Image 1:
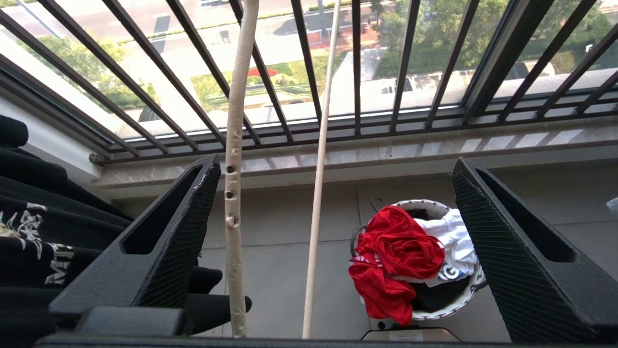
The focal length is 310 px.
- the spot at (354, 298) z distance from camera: 128 cm.
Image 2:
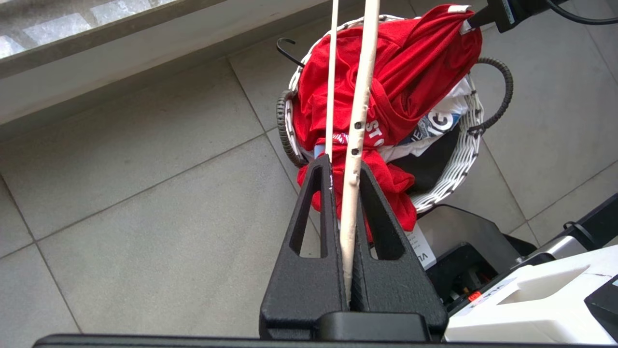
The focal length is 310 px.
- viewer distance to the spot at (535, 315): 27 cm.
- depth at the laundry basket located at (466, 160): 59 cm.
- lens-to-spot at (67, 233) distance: 75 cm.
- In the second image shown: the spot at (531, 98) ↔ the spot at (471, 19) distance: 79 cm.
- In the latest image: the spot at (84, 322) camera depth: 73 cm.
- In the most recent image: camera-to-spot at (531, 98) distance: 105 cm.
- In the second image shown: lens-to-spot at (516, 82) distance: 104 cm.
